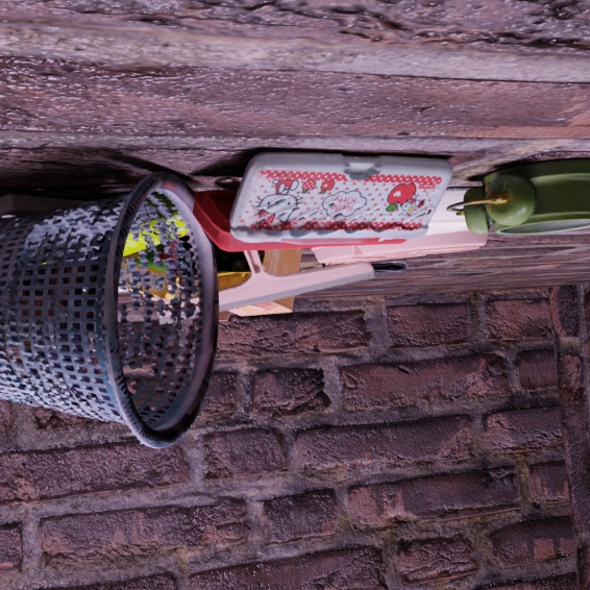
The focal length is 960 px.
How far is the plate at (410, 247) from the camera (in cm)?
123.5
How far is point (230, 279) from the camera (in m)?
1.115
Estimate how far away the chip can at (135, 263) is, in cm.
122.9
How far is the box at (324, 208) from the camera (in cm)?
81.7
